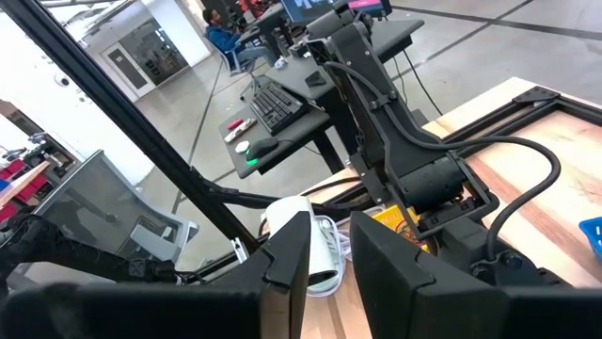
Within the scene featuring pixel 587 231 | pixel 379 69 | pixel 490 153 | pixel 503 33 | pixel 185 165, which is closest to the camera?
pixel 379 69

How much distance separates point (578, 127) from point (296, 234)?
73.3cm

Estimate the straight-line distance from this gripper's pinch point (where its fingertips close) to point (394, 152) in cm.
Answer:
22.7

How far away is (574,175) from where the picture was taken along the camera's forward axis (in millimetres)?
517

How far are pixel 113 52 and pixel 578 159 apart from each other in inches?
249.56

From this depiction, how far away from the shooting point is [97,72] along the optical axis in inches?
18.47

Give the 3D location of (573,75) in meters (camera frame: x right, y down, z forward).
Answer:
(1.677, -0.583, 1.867)

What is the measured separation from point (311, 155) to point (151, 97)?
14.585ft

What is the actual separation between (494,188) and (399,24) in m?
0.730

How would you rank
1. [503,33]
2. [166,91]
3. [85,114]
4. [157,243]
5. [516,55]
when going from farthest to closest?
[166,91]
[85,114]
[503,33]
[516,55]
[157,243]

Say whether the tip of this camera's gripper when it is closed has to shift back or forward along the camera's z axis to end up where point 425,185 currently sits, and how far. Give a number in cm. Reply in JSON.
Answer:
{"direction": "forward", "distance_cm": 18.9}

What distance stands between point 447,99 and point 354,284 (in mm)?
2137

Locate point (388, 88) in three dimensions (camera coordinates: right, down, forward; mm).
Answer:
(95, -90, 333)

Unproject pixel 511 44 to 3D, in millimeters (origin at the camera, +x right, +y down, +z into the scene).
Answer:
(1685, -1007, 2426)

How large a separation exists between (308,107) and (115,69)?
561.9cm

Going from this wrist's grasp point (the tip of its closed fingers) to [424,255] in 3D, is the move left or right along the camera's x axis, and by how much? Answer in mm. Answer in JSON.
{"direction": "right", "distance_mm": 18}

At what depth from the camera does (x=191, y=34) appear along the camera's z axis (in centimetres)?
564.1

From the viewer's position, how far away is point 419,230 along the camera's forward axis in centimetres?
30.1

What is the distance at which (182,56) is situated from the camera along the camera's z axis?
18.558ft

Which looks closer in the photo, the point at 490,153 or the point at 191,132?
the point at 490,153

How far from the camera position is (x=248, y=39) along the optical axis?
3379 millimetres

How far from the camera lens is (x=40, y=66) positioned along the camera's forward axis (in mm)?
3329

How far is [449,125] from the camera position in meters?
0.758

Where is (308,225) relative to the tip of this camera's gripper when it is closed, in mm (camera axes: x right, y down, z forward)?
(-8, -2, -15)

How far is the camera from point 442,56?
2.819m

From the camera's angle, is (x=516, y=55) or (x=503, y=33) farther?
(x=503, y=33)

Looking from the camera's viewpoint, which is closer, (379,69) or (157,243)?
(379,69)
